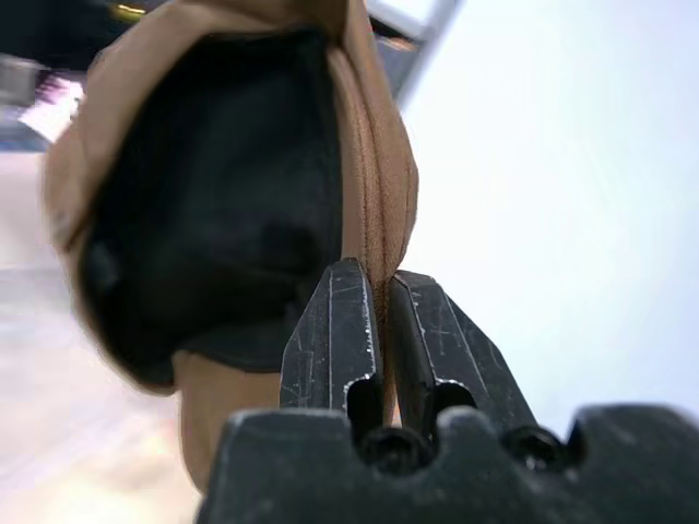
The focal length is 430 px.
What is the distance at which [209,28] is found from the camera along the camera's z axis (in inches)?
5.99

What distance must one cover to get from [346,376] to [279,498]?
1.8 cm

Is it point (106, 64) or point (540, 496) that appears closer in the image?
point (540, 496)

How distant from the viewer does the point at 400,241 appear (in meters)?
0.098

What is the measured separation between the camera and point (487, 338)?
7.0cm

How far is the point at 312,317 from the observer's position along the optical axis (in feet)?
0.247

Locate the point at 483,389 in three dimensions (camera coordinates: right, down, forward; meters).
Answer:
(0.020, 0.019, 0.063)

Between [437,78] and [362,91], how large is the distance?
2.583 feet

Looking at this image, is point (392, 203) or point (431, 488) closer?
point (431, 488)

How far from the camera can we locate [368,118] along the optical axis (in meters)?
0.107

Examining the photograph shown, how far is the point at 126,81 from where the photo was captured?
0.170 meters

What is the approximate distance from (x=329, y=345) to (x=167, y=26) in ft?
0.490

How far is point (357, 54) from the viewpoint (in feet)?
0.368

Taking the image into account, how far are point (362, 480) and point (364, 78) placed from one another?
0.093 meters

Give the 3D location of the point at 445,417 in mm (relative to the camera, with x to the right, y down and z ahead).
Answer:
(15, 23, 62)

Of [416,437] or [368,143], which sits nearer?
[416,437]

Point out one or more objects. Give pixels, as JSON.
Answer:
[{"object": "cap", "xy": [217, 206]}]

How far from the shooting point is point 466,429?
0.061 meters
